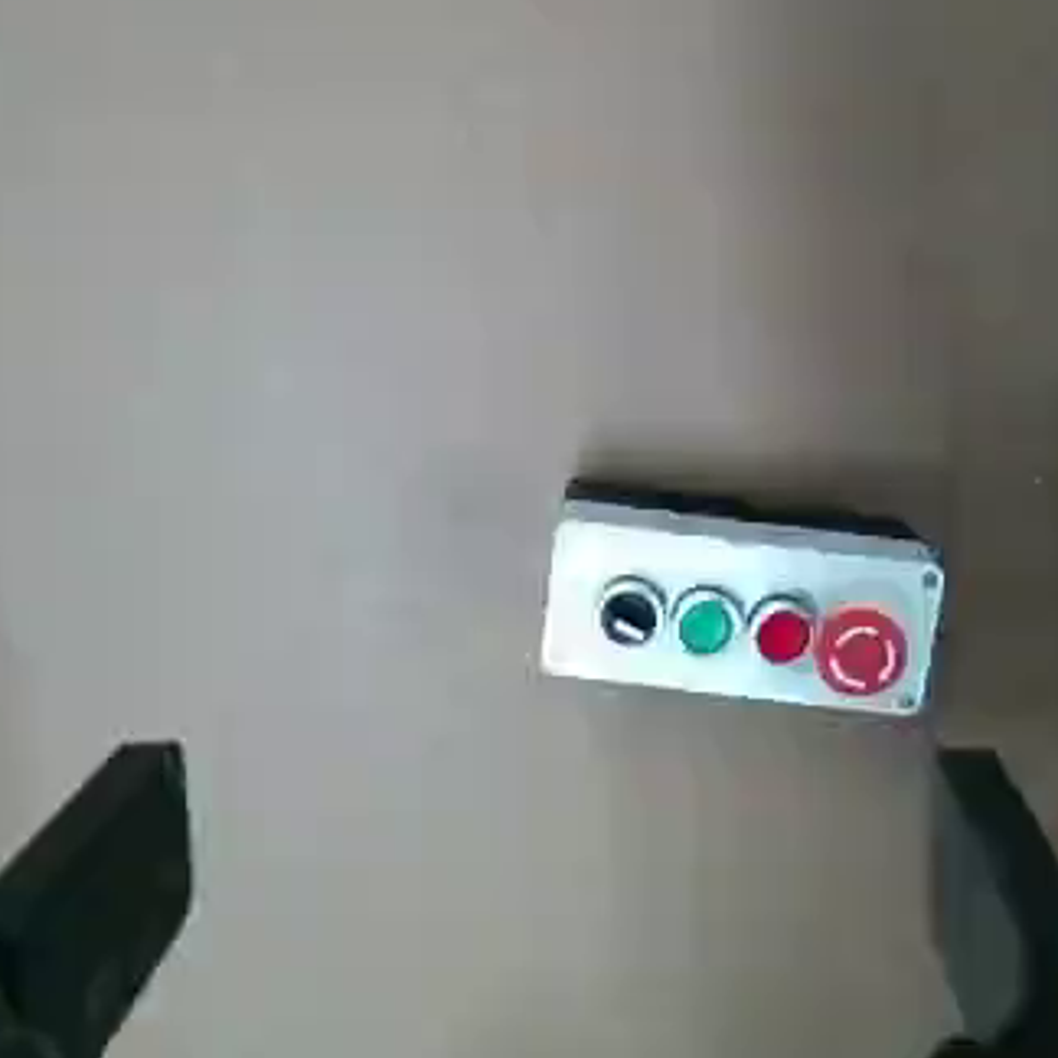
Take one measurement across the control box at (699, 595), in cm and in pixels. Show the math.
Physical size ≈ 16.9 cm
Opposite edges: (549, 577), (935, 624)
Size in the image = √((935 − 549)² + (624 − 577)²) = 389 px
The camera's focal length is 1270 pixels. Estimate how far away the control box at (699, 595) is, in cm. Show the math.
Distance from the camera = focal length × physical size / size in the image = 1270 × 16.9 / 389 = 55.2 cm
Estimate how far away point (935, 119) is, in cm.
58.1
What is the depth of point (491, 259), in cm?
59.1
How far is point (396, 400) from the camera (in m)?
0.603
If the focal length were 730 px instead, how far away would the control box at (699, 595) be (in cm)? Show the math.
Distance from the camera = focal length × physical size / size in the image = 730 × 16.9 / 389 = 31.7 cm
